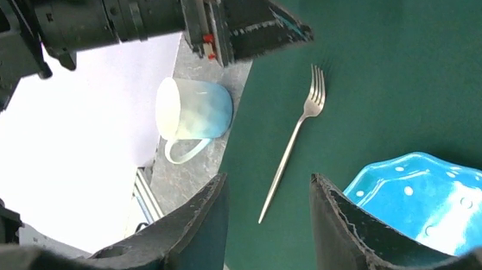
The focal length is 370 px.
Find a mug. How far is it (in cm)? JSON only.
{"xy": [194, 107], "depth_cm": 51.9}
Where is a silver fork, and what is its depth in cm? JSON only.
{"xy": [313, 103], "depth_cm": 41.2}
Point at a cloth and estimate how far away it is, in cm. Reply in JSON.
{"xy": [479, 60], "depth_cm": 27.2}
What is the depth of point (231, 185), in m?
0.546
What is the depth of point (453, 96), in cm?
29.0
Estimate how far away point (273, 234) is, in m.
0.472
